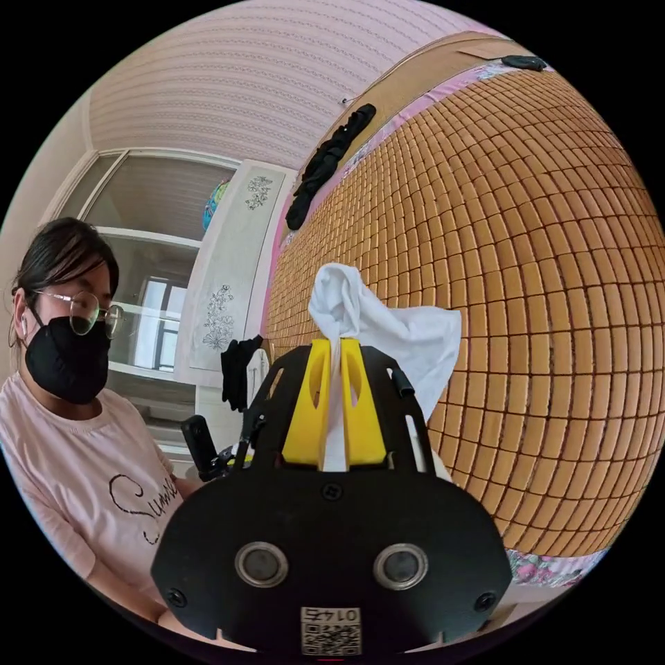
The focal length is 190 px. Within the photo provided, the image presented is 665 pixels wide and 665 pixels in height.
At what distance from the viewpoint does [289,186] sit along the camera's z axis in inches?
50.40

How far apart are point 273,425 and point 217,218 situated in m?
1.535

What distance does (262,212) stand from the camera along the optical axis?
1198 mm

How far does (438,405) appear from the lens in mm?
204

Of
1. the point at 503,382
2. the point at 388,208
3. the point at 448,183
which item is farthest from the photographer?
the point at 388,208

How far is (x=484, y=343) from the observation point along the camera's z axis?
169mm

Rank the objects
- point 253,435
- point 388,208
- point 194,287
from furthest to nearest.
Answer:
1. point 194,287
2. point 388,208
3. point 253,435

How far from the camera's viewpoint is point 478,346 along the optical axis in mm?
175

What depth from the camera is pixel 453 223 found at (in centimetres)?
21.0

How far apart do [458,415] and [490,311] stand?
118mm

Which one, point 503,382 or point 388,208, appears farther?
point 388,208

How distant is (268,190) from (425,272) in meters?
1.578

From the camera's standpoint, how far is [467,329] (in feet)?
0.619

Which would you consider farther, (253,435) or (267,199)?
(267,199)

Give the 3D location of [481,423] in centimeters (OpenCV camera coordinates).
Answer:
(15.3, 8.6, 15.5)

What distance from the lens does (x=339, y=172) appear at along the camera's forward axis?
583 mm

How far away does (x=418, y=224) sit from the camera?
0.864 feet

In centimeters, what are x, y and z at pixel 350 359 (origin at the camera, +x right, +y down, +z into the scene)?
(1.0, 1.0, 10.2)

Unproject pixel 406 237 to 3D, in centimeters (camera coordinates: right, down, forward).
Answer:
(12.5, -17.0, 28.6)

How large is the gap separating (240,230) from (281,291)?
696mm

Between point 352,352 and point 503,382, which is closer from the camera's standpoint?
point 352,352

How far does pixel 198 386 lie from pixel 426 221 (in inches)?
52.74

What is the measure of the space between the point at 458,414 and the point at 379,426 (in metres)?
0.173
